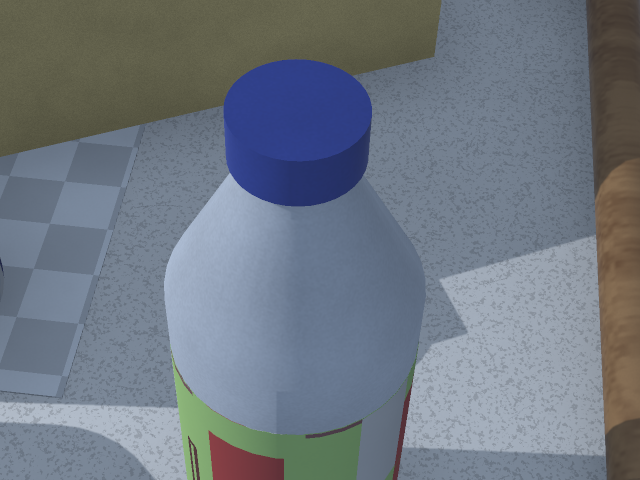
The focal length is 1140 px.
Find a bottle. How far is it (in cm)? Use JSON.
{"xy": [294, 293], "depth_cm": 24.2}
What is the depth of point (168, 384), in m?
0.403
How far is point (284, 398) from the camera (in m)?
0.253
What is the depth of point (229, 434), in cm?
27.2
